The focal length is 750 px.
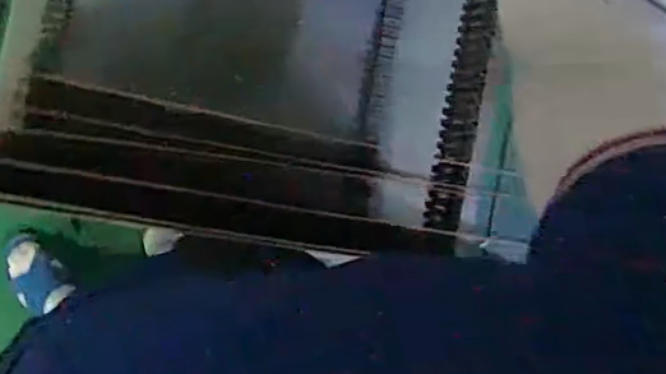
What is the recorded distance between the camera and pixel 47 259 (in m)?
1.38

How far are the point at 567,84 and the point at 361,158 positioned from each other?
515mm

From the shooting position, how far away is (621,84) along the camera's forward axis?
0.43m

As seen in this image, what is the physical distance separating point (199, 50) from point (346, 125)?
235 millimetres

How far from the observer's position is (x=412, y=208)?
3.023 feet

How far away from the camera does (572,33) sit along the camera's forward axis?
0.46 metres

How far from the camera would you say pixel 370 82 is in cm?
104.2

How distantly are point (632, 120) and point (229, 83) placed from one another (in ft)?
2.31

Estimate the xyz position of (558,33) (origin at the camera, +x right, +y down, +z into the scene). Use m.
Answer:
(0.137, -0.096, 0.468)

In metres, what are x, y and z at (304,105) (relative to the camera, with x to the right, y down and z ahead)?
(-0.044, -0.118, 1.057)

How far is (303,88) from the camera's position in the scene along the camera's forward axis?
3.431 feet

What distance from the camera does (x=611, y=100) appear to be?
1.462 ft

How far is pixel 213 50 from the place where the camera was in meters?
1.04

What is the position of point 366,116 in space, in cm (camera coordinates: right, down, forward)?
(4.4, -10.1, 105.1)

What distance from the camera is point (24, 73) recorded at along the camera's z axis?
0.90m
